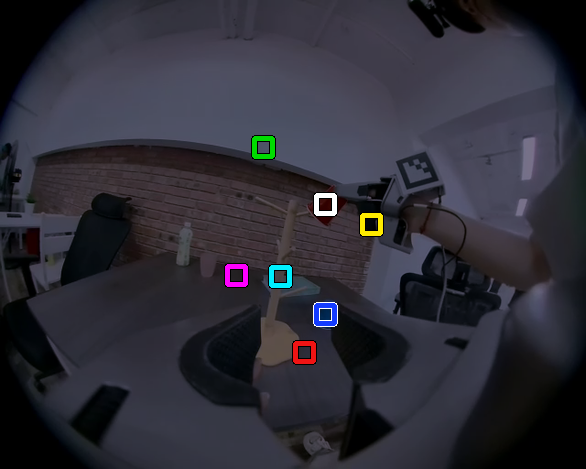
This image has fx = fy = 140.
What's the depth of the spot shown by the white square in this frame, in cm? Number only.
27
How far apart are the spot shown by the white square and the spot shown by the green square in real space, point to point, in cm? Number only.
67
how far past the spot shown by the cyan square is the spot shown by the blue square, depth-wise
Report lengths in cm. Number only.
11
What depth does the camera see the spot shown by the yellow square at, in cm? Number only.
27
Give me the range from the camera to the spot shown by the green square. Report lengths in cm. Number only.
71
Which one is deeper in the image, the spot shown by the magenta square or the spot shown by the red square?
spot shown by the magenta square
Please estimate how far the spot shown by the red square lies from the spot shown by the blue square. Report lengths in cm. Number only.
15
